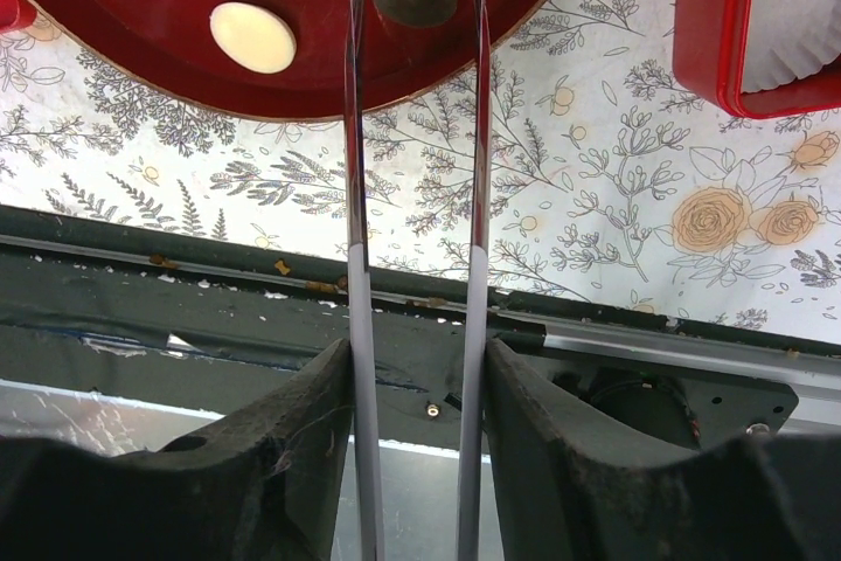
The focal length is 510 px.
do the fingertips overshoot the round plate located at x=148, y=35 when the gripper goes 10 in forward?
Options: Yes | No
Yes
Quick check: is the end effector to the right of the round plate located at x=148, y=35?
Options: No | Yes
Yes
